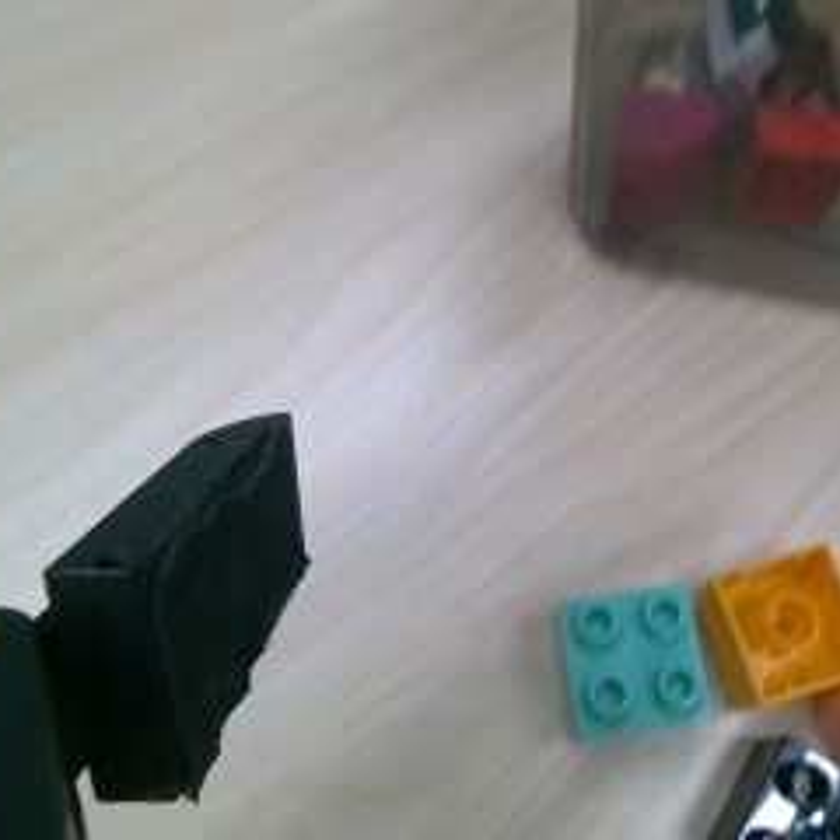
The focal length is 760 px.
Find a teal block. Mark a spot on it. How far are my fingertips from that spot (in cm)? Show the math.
Where the fingertips would meet: at (593, 463), depth ≈ 11.2 cm
Teal block: at (631, 638), depth ≈ 17.8 cm
Ahead = object depth − fingertip depth = 17.8 − 11.2 = 6.6 cm
Right of the fingertips ≈ 1.5 cm
Down from the fingertips ≈ 4.5 cm
Straight-line distance = √(ahead² + right² + down²) = √(6.6² + 1.5² + 4.5²) = 8.1 cm
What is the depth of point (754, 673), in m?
0.174
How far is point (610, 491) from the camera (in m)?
0.215
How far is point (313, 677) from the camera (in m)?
0.190
